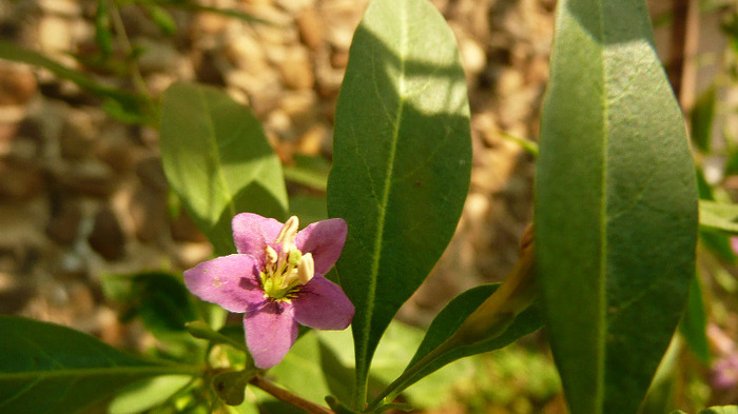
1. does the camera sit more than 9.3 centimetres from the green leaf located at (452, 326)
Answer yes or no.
No.
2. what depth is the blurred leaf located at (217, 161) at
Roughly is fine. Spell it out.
Nine centimetres.
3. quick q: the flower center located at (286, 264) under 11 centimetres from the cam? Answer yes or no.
Yes.
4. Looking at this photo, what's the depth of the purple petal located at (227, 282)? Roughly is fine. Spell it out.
Seven centimetres.
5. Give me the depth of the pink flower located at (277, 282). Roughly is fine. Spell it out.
Seven centimetres.
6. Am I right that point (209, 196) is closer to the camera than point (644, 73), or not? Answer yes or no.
No.
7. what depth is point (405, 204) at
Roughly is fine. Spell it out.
Seven centimetres.
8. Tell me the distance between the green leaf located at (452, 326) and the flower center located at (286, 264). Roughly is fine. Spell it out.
Two centimetres.
